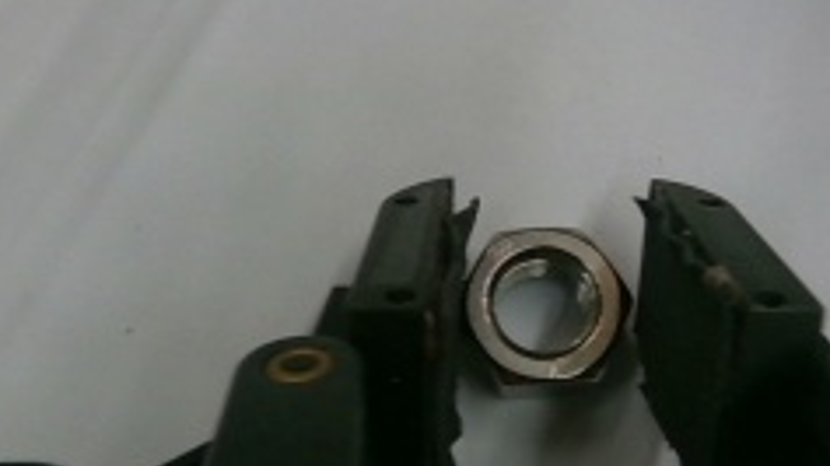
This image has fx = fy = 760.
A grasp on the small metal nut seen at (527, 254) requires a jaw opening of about 0.019 m.
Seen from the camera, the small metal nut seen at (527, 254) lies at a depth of 0.094 m.
